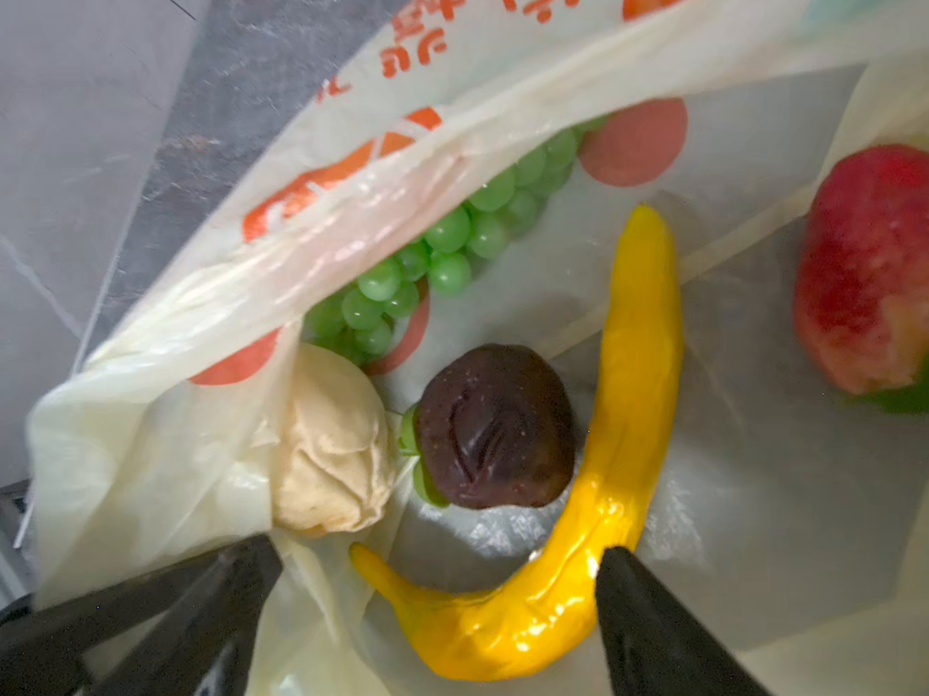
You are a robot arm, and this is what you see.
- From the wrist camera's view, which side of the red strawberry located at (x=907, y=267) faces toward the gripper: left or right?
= left
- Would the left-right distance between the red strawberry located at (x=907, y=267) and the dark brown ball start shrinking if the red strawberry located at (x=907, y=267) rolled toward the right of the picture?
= no
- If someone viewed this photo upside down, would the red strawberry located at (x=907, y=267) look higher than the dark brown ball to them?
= no
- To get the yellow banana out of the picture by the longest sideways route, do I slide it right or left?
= left
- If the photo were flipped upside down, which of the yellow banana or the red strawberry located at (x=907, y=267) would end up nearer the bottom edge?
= the red strawberry
